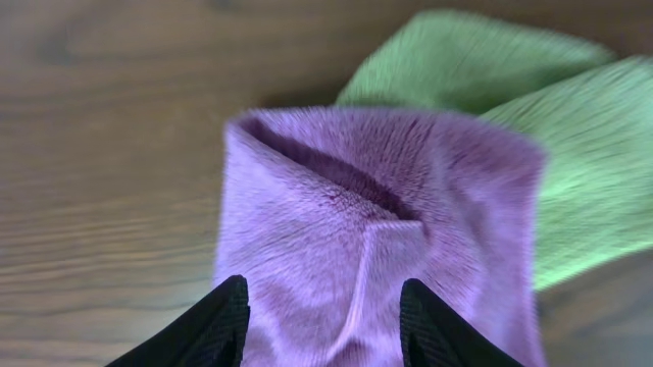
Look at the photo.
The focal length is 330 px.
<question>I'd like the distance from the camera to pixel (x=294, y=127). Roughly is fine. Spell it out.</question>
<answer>Eighteen centimetres</answer>
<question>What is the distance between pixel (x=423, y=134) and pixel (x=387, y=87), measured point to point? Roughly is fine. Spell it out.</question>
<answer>Four centimetres</answer>
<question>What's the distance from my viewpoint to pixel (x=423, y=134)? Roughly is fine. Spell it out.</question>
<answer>Seventeen centimetres</answer>
